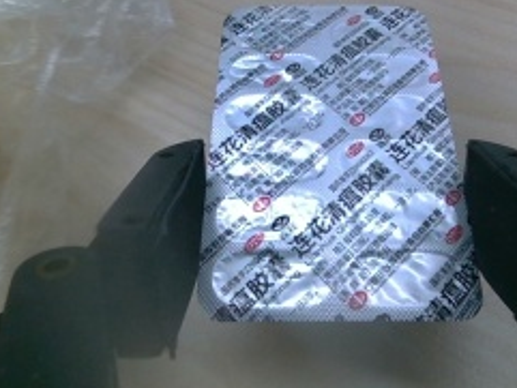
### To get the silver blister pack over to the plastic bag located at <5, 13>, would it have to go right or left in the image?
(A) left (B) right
(A)

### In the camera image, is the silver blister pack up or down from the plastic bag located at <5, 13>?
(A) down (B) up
(A)

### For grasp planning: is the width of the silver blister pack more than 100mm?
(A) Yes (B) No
(B)

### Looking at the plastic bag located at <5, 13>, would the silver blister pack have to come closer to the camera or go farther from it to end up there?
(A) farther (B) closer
(A)

